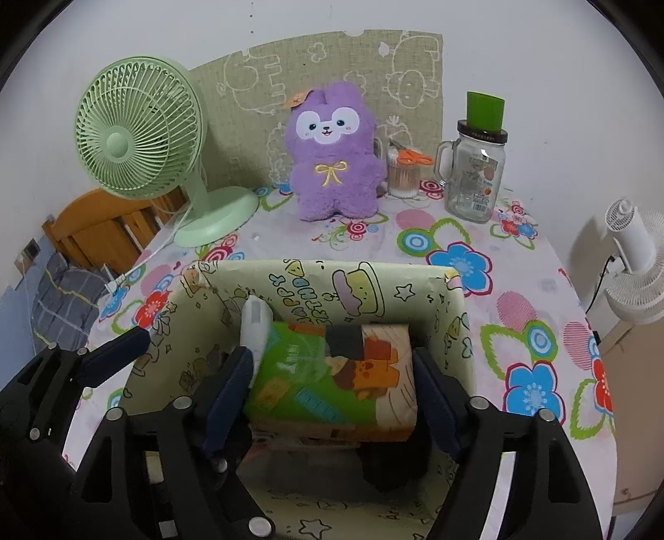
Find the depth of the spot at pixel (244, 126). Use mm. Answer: about 391mm
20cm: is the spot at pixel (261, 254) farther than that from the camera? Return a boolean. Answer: true
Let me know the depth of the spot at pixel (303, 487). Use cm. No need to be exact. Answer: about 14cm
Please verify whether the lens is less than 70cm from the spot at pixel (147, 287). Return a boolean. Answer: true
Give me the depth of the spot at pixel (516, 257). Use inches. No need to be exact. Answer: about 11in
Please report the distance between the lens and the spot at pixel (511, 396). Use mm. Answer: about 168mm
